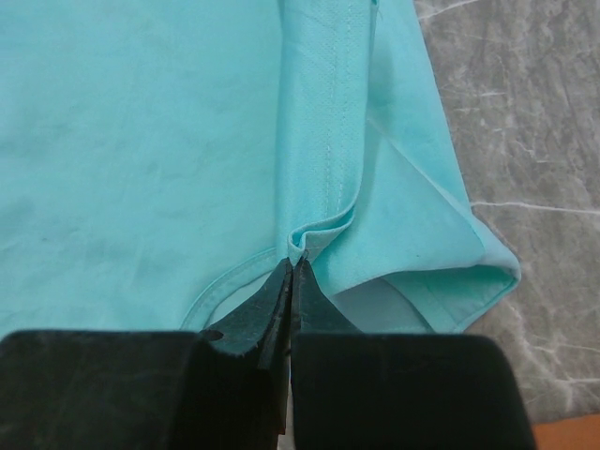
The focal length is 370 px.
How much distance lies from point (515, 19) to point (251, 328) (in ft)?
0.921

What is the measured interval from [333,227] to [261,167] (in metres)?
0.090

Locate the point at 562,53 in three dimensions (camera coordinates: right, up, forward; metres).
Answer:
(0.176, 0.117, 0.251)

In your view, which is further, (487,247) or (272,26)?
(272,26)

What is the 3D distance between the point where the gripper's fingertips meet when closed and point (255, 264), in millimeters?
93

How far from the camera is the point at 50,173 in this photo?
23.0cm

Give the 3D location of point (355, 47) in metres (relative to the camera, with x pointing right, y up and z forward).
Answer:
(0.024, 0.085, 0.178)

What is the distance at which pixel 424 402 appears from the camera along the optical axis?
0.030 m

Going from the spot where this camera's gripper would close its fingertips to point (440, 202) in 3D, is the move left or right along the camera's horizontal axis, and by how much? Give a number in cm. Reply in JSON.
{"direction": "right", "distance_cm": 7.6}

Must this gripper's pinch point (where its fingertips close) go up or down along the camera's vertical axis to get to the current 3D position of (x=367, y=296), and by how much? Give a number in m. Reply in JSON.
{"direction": "down", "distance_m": 0.029}

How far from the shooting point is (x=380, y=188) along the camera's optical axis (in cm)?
19.6

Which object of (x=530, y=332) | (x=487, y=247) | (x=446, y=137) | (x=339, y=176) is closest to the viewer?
(x=339, y=176)

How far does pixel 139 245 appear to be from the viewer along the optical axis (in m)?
0.233

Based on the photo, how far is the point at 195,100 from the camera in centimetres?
23.5

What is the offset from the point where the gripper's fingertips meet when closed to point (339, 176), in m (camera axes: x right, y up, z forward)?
(0.020, 0.040, 0.020)

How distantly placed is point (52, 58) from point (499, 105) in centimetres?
29.3

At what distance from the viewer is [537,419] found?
250mm

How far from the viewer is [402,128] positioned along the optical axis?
223mm

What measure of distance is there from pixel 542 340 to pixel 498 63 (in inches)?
7.56

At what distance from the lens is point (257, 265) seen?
9.37 inches

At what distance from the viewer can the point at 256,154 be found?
238 mm

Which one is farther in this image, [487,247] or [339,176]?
[487,247]

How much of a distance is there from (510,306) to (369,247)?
13.4 centimetres

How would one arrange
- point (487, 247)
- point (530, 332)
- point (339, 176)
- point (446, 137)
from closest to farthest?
1. point (339, 176)
2. point (487, 247)
3. point (446, 137)
4. point (530, 332)

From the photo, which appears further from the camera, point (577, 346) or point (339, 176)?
point (577, 346)

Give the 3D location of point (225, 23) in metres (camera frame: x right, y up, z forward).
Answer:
(-0.053, 0.128, 0.236)

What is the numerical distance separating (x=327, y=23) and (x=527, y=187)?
17.2 centimetres
